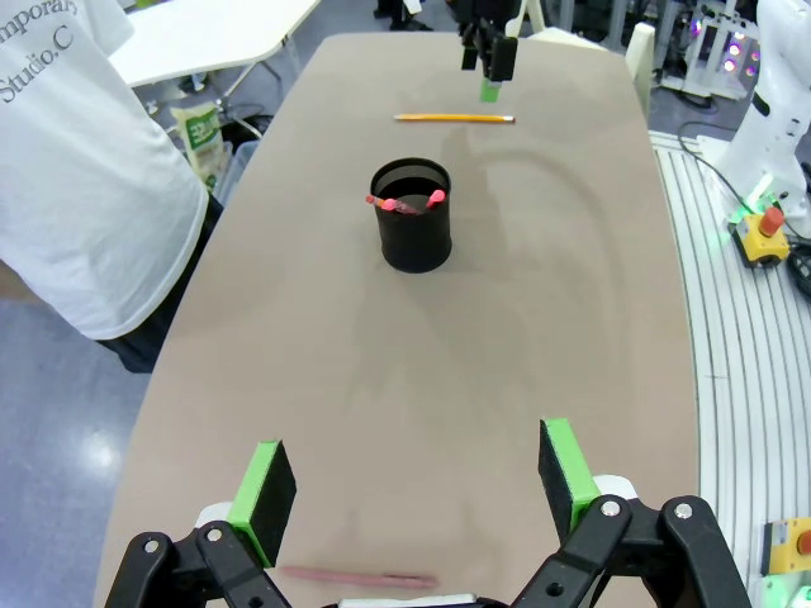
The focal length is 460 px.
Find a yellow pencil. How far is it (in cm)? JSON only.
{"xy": [398, 117], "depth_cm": 65.8}
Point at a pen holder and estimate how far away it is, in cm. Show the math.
Pixel: (418, 243)
Edges: (409, 158), (412, 271)
Apparent size = sqrt((412 - 409)^2 + (271 - 158)^2) = 113 px
Actual size: about 12.4 cm
Distance = focal length * actual size / apparent size = 460 * 12.4 / 113 = 50.5 cm
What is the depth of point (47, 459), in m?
1.382
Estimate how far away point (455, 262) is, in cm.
52.3
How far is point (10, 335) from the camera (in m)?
1.689
